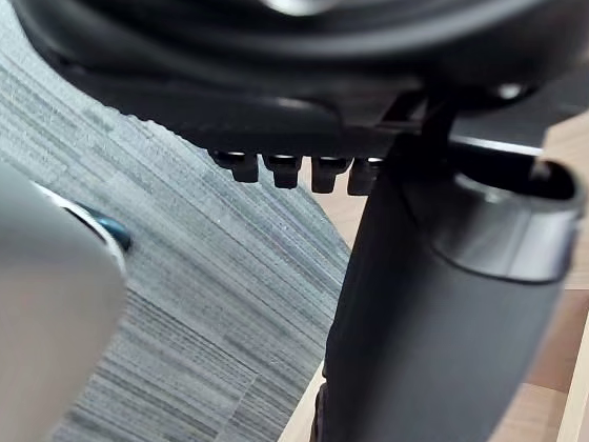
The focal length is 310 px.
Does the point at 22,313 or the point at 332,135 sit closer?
the point at 332,135

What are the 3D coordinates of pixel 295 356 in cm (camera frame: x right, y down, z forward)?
(0.1, 28.6, 65.3)

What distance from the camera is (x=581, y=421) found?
30.2cm

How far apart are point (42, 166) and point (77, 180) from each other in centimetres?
4.8

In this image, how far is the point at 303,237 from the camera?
27.25 inches

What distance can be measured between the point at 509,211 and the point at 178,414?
0.654m

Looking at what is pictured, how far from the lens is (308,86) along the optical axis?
0.159 ft

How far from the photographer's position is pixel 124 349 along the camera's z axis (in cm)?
52.6

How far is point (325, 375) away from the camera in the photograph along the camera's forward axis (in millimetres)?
75

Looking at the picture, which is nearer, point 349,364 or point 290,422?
point 349,364

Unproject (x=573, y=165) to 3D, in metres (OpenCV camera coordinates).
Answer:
(0.278, -0.055, 0.300)

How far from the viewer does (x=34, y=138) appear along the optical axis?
0.506 metres

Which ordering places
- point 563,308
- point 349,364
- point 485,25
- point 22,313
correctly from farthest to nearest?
point 563,308
point 22,313
point 349,364
point 485,25

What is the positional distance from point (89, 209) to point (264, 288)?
1.091ft

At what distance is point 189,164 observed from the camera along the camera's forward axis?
0.603 metres

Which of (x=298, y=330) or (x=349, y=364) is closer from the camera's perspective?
(x=349, y=364)

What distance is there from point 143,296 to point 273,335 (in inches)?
10.14

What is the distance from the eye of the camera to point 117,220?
0.543 metres

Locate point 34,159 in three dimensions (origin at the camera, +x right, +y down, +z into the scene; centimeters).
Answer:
(-40.0, -9.4, 50.3)

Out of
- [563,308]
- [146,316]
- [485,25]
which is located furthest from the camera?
[146,316]

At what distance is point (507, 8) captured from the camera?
3.6 cm

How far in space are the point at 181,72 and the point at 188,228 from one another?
571mm

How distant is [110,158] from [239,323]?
14.63 inches
